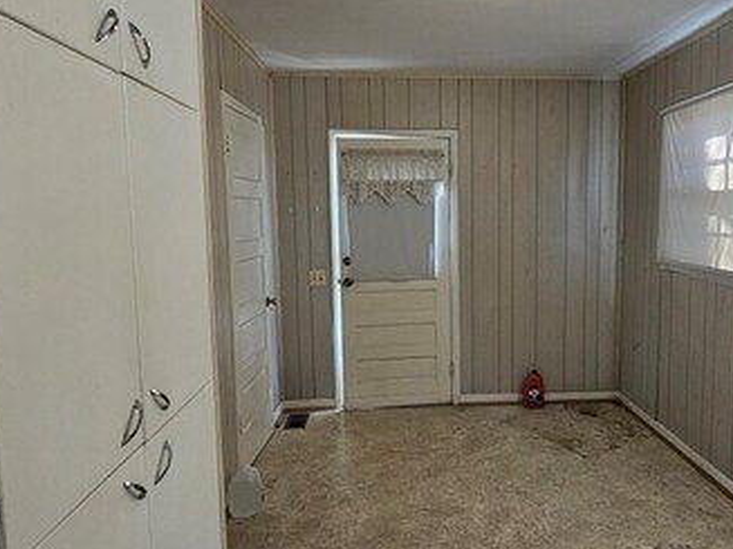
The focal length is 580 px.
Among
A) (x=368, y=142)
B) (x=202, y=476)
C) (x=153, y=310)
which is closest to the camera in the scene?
(x=153, y=310)

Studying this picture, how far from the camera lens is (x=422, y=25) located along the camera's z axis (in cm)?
321

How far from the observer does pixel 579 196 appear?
434cm

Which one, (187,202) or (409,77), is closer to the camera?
(187,202)

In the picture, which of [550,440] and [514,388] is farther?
[514,388]

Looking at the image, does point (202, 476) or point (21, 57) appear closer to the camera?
point (21, 57)

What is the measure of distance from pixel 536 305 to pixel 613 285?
628 mm

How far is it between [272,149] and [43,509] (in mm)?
3580

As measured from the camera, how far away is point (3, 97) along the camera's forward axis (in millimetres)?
911

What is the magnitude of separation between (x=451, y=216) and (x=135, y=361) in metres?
3.36

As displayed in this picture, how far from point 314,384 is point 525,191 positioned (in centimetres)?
221

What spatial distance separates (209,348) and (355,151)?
111 inches

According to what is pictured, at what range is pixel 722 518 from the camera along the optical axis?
8.79ft

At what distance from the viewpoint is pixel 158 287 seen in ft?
4.79

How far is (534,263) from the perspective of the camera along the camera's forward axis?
4.42m

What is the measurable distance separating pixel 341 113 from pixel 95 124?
10.9 ft

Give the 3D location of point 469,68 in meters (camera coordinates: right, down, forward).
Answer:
(0.78, -1.51, 4.16)

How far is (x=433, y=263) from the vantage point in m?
4.50

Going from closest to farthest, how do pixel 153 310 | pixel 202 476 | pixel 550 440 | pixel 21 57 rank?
1. pixel 21 57
2. pixel 153 310
3. pixel 202 476
4. pixel 550 440

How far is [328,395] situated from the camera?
182 inches

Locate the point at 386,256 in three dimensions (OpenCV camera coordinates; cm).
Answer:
(19, -14, 449)

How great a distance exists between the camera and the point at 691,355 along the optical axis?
329 cm

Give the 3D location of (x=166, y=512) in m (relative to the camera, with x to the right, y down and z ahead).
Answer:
(-0.47, 0.58, 1.49)
